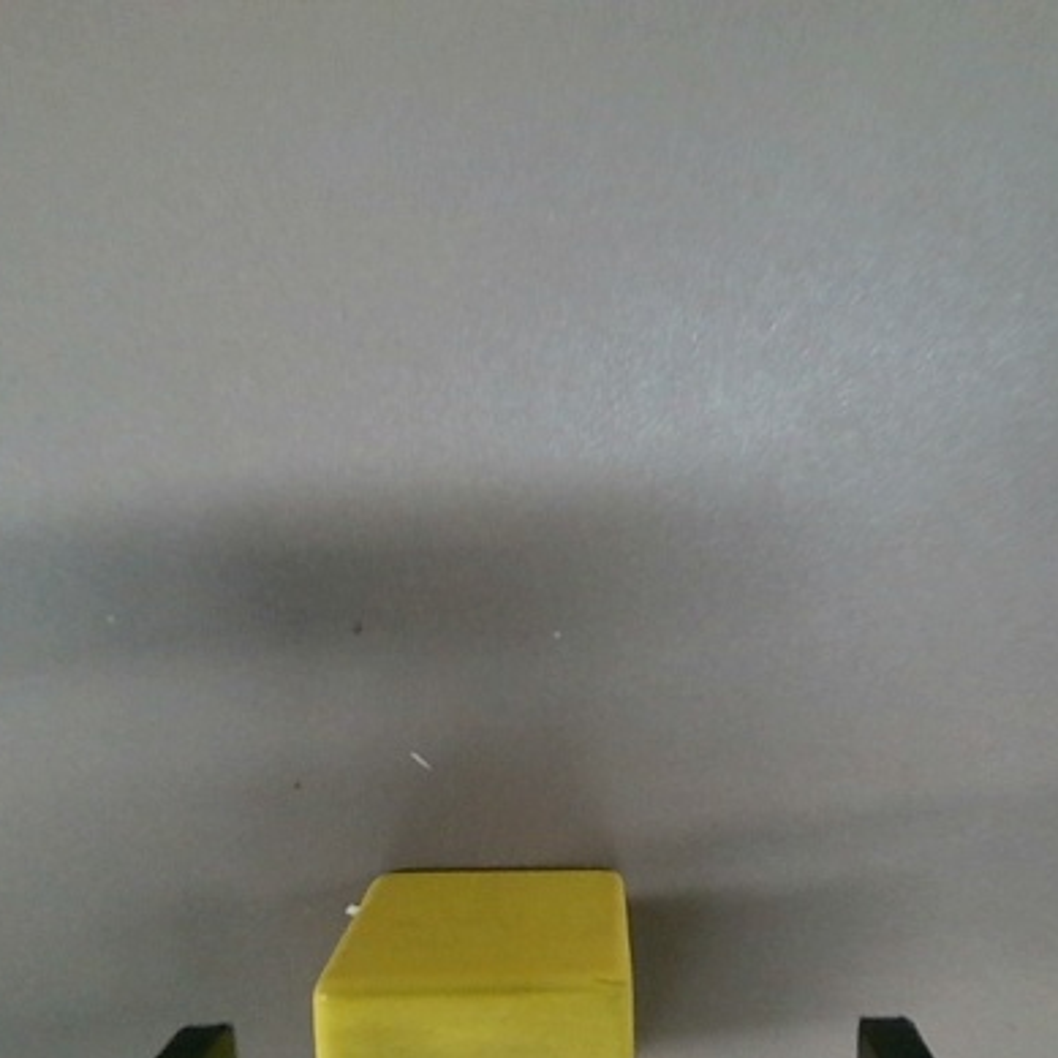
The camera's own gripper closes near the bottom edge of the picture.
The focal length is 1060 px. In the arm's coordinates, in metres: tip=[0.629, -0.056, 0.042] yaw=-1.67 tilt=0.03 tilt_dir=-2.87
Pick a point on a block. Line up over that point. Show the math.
Block: pixel (477, 1026)
Where the gripper would land: (549, 1038)
Error right in the picture ~ -0.011 m
Error up in the picture ~ 0.002 m
Picture right, in the arm's axes = (cos(yaw), sin(yaw)) = (cos(-1.67), sin(-1.67)) = (-0.099, -0.995)
Picture up, in the arm's axes = (-sin(yaw), cos(yaw)) = (0.995, -0.099)
Move = error right * picture right + error up * picture up = -0.011 * (-0.099, -0.995) + 0.002 * (0.995, -0.099) = (0.003, 0.011) m
Goal = tip + move = (0.629, -0.056) + (0.003, 0.011) = (0.632, -0.045) m
Distance to move = sqrt(0.003**2 + 0.011**2) = 0.011 m
Lined up to begin with (within 0.02 m)? 0.011 < 0.02, so yes
